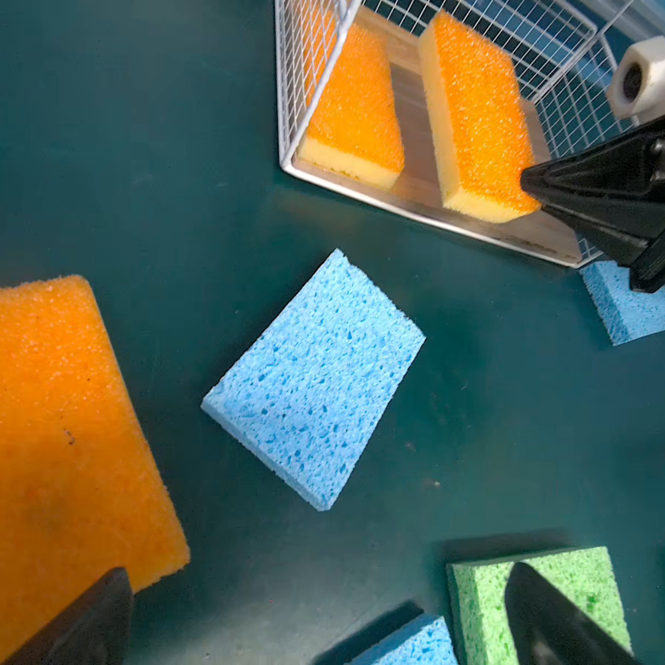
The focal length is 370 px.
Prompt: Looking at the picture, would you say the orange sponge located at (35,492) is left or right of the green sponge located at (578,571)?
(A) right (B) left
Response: (B)

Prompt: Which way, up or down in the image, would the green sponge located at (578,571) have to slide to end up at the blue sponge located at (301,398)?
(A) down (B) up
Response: (B)

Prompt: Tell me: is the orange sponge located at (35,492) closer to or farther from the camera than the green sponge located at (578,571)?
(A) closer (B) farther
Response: (A)

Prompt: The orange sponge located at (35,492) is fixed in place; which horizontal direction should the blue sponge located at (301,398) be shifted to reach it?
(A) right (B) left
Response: (B)

